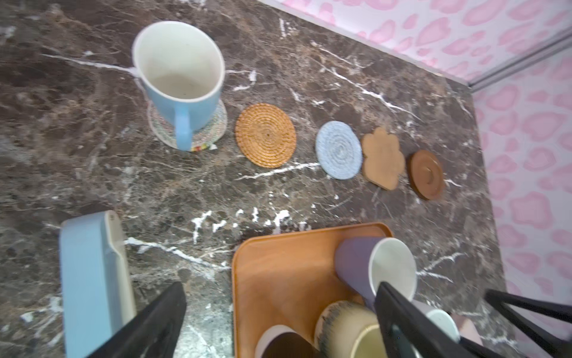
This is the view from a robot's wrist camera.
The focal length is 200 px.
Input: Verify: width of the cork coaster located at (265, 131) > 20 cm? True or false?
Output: false
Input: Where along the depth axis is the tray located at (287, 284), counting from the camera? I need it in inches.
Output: I'd estimate 12.1 in.
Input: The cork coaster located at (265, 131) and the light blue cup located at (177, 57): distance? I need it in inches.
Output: It comes to 6.0 in.
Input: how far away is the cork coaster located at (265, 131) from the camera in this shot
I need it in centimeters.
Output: Approximately 33.8 cm.
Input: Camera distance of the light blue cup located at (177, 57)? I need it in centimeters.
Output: 23.6 cm.
